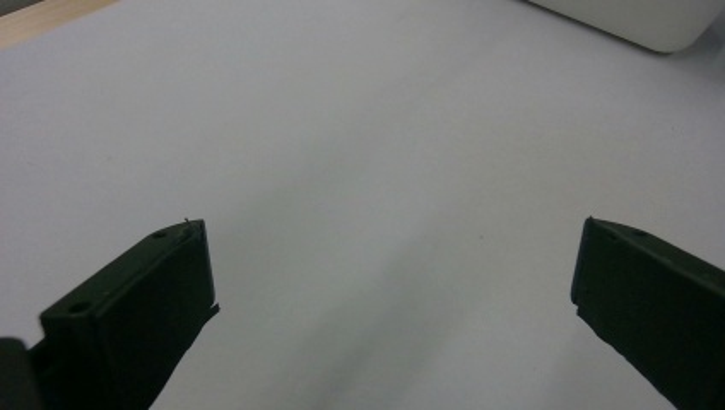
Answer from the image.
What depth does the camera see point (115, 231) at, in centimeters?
Approximately 19.7 centimeters.
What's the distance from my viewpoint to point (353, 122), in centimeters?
Point (353, 122) sits about 24.4 centimeters away.
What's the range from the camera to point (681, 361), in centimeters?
Roughly 6.6 centimeters.
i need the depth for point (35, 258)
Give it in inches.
Point (35, 258) sits about 7.4 inches away.
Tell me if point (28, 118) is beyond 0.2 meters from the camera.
Yes.
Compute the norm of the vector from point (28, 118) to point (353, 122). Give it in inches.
Around 8.4 inches.
